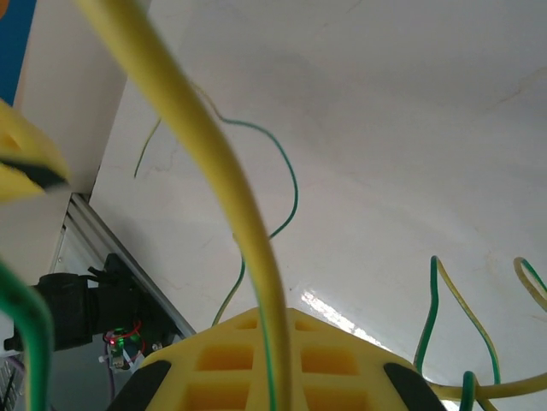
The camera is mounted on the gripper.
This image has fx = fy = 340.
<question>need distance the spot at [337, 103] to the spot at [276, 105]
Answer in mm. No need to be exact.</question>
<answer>Around 74 millimetres</answer>
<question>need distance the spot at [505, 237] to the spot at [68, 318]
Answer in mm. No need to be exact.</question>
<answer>Around 439 millimetres</answer>
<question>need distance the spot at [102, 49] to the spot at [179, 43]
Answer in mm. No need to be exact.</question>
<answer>Around 205 millimetres</answer>
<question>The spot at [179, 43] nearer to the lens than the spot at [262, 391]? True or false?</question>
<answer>False</answer>
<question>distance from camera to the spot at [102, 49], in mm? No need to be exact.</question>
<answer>Around 594 millimetres</answer>
